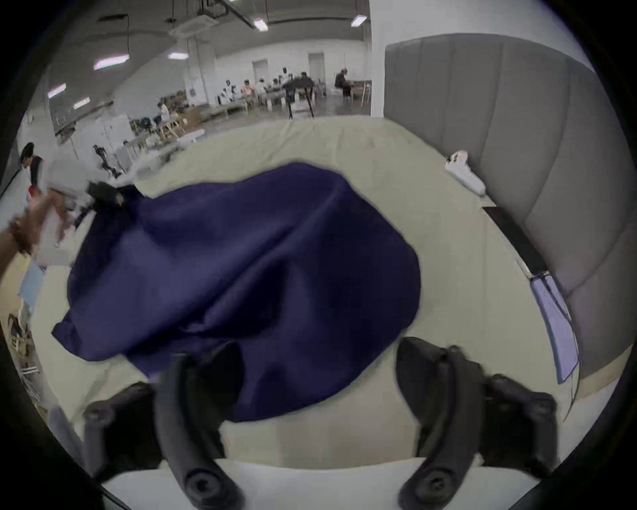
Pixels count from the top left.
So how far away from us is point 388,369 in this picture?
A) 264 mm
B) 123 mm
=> B
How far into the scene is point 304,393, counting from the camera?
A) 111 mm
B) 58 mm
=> A
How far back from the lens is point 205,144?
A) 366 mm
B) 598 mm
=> B
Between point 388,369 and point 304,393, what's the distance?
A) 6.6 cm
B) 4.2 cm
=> A
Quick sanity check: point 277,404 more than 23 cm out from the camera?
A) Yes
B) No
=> B
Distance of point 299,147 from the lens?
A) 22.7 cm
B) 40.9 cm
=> B
